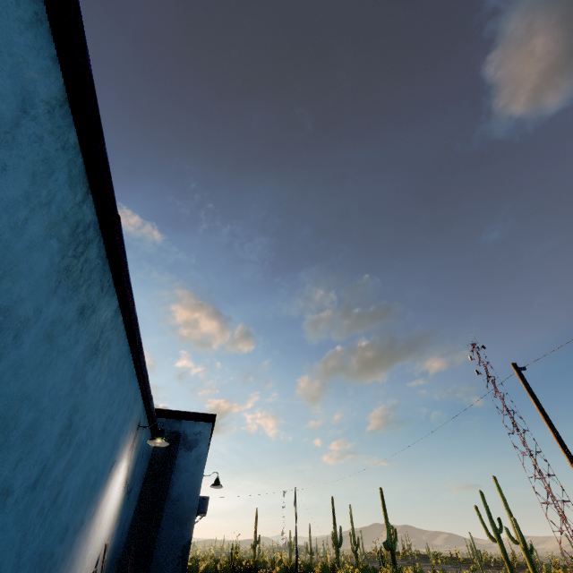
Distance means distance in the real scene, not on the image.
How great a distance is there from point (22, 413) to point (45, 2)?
295 cm

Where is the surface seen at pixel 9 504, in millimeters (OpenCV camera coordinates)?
(-2307, 1815, 2385)

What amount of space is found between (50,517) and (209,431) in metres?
6.57

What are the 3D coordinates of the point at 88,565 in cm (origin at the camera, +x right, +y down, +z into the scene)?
(-322, 453, 465)

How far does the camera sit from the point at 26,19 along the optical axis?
1.71 m

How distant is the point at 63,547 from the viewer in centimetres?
358

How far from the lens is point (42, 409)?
2605mm

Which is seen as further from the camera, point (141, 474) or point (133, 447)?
point (141, 474)

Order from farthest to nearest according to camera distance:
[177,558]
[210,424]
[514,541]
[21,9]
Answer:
[514,541] → [210,424] → [177,558] → [21,9]

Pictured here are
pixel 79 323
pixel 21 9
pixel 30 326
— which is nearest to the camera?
pixel 21 9

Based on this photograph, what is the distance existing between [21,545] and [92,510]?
2.06m

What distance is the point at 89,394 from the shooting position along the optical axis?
11.5ft

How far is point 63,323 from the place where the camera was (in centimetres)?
268

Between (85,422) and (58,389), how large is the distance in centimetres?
104

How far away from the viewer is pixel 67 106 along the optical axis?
7.23ft

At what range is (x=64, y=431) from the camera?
307 centimetres

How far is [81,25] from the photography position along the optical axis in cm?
206

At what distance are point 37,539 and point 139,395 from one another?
301 centimetres

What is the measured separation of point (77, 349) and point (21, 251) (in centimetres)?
142

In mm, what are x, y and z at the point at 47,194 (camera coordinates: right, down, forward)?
(-1802, -691, 2156)

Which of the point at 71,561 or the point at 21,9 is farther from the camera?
the point at 71,561

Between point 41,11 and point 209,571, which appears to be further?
point 209,571

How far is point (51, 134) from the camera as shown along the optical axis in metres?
2.09
